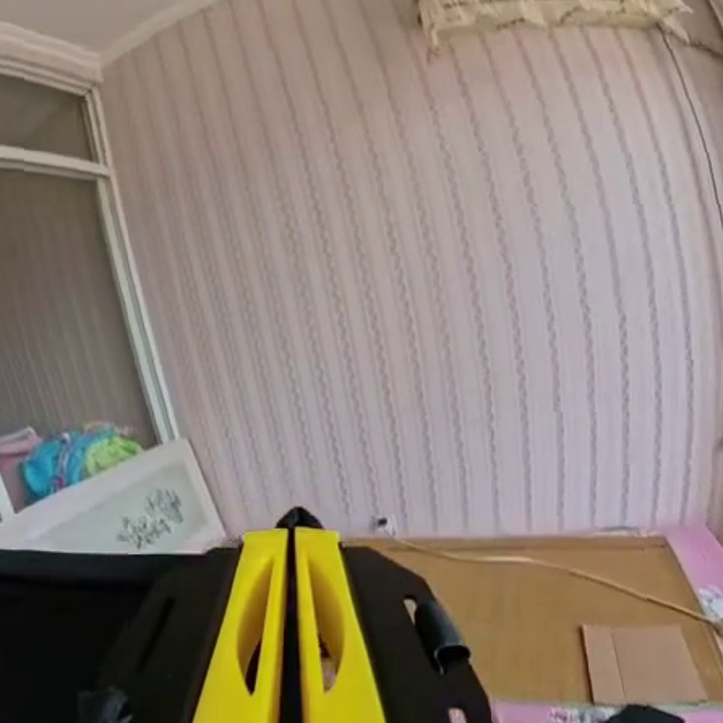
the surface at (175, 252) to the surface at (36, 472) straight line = 1.11 meters.
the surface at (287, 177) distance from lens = 1.77 meters.
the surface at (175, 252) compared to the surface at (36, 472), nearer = The surface at (36, 472).
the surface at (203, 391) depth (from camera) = 2.02 meters.
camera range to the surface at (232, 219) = 1.86 meters.
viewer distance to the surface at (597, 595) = 1.09 meters.
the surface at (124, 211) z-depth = 2.00 meters.
